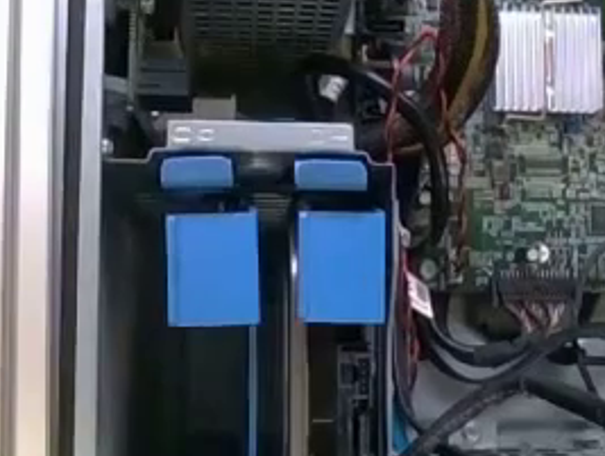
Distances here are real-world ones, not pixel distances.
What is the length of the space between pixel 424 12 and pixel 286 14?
95 millimetres

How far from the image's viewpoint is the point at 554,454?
13.37 inches

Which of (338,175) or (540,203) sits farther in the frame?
(540,203)

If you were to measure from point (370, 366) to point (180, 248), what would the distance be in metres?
0.052

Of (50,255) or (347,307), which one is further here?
(50,255)

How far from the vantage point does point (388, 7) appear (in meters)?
0.357

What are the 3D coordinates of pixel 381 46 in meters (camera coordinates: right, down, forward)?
(0.030, -0.067, 0.336)

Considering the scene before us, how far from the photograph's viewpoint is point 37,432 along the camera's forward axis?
34.8 cm

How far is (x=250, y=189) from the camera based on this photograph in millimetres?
217

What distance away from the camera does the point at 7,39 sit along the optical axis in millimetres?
369

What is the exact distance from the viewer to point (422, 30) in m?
0.353

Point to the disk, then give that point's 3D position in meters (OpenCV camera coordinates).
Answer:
(354, 414), at (0.012, 0.044, 0.209)

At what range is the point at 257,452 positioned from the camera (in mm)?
237

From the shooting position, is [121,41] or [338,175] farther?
[121,41]

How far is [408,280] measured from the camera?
0.301 m

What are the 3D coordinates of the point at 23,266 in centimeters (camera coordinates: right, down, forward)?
(-11.0, 1.5, 35.7)

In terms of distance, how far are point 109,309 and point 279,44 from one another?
135mm

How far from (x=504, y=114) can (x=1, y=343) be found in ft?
0.713
